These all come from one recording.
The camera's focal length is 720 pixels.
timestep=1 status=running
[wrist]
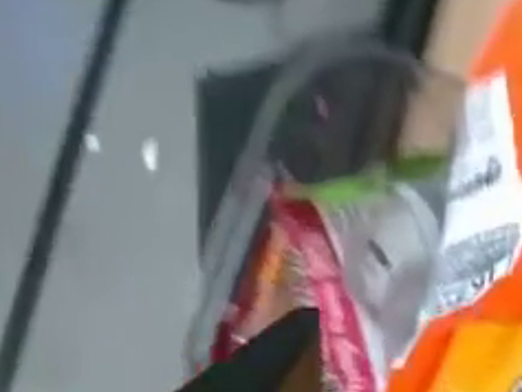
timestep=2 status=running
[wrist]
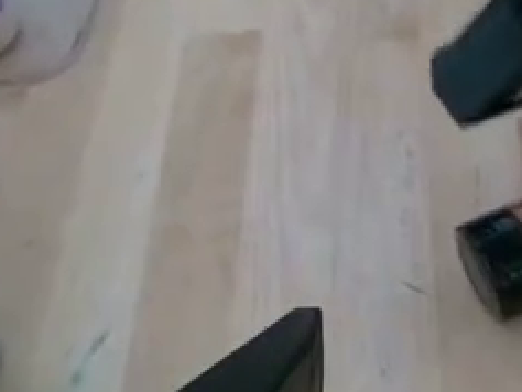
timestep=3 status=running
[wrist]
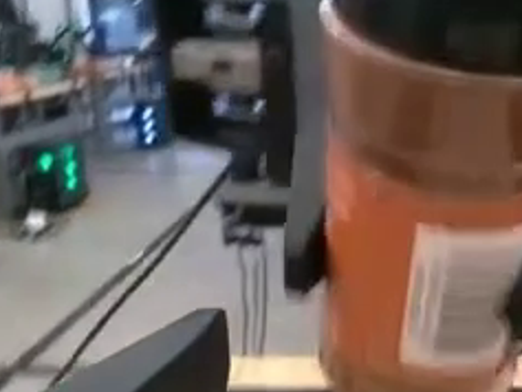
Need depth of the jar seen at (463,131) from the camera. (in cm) 9.3 centimeters.
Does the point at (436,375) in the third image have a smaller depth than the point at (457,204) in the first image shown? Yes.
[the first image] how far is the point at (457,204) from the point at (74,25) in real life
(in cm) 150.1 centimeters.
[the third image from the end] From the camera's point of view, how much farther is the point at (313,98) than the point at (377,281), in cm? 3.6 centimeters.
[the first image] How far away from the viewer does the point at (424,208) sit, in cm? 22.3 centimeters.
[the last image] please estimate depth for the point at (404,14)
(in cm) 8.7 centimeters.
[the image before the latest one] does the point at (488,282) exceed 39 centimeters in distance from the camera No.
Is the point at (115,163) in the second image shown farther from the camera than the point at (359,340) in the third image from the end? Yes.
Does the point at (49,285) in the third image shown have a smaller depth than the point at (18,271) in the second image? No.
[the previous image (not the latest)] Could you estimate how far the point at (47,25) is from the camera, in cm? 46.4 centimeters.
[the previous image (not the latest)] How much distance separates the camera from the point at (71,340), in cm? 34.5 centimeters.
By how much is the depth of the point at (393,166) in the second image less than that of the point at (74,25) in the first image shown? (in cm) 120.9 centimeters.
